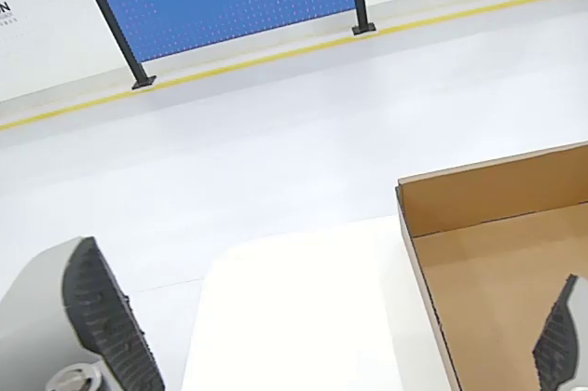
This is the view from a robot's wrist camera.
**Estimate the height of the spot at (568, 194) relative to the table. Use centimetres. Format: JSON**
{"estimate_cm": 2.0}

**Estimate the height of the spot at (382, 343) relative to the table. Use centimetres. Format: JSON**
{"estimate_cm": 0.0}

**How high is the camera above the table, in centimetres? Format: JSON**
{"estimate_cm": 30.3}

